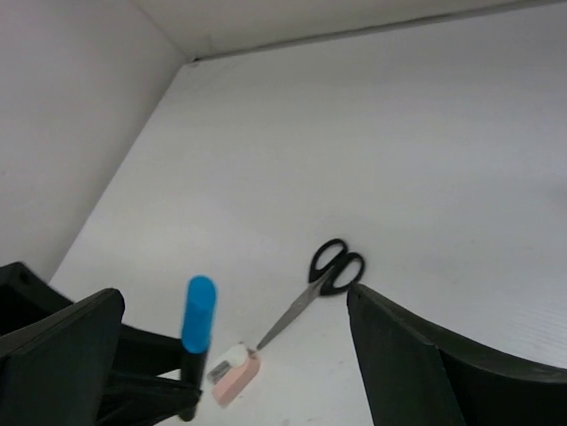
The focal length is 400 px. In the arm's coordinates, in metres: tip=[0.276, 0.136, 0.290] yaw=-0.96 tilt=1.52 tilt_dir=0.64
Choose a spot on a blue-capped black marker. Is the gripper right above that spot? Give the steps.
Blue-capped black marker: at (200, 296)
Where the gripper would land: (418, 424)
Gap right in the picture ~ -0.042 m
Gap up in the picture ~ 0.026 m
Picture right, in the arm's axes = (cos(yaw), sin(yaw)) = (cos(-0.96), sin(-0.96)) = (0.574, -0.819)
Picture up, in the arm's axes = (-sin(yaw), cos(yaw)) = (0.819, 0.574)
Move = gap right * picture right + gap up * picture up = -0.042 * (0.574, -0.819) + 0.026 * (0.819, 0.574) = (-0.003, 0.049) m
Goal = tip + move = (0.276, 0.136) + (-0.003, 0.049) = (0.273, 0.185) m
Distance to move = sqrt((-0.003)**2 + 0.049**2) = 0.049 m
Lined up (within 0.02 m)? 0.049 >= 0.02, so no
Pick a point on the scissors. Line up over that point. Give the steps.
Scissors: at (323, 278)
Where the gripper would land: (418, 424)
Gap right in the picture ~ -0.060 m
Gap up in the picture ~ 0.158 m
Picture right, in the arm's axes = (cos(yaw), sin(yaw)) = (cos(-0.96), sin(-0.96)) = (0.574, -0.819)
Picture up, in the arm's axes = (-sin(yaw), cos(yaw)) = (0.819, 0.574)
Move = gap right * picture right + gap up * picture up = -0.060 * (0.574, -0.819) + 0.158 * (0.819, 0.574) = (0.095, 0.140) m
Goal = tip + move = (0.276, 0.136) + (0.095, 0.140) = (0.371, 0.276) m
Distance to move = sqrt(0.095**2 + 0.140**2) = 0.169 m
Lined up before moving (within 0.02 m)? 0.169 >= 0.02, so no
